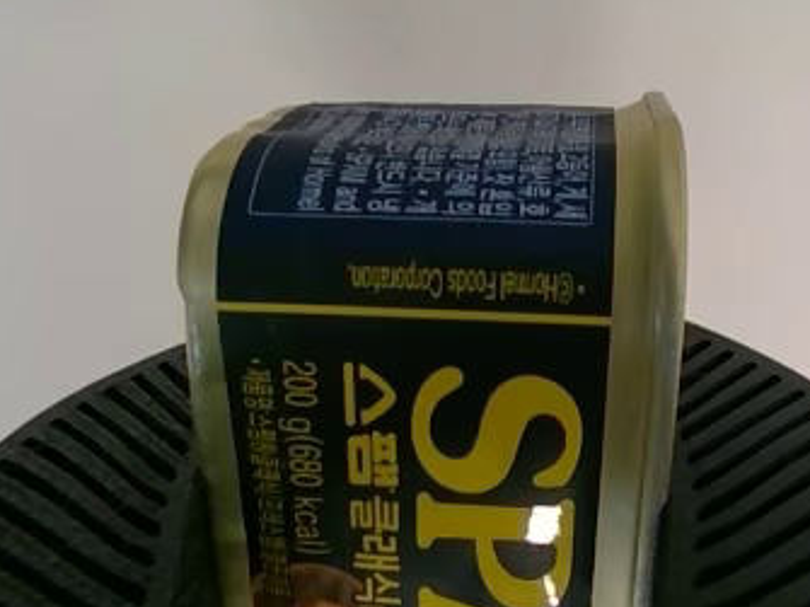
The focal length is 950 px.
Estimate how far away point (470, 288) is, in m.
0.089
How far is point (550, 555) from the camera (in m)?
0.098
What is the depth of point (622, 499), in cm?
9.5
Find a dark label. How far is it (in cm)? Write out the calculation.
Location: (448, 197)
Edges: (240, 457), (598, 474)
Span in pixels = √((598 − 240)² + (474 − 457)²) = 358 px
Real span ≈ 3.6 cm
Distance from the camera = focal length × real span ÷ span in pixels = 950 × 3.6 ÷ 358 = 9.6 cm
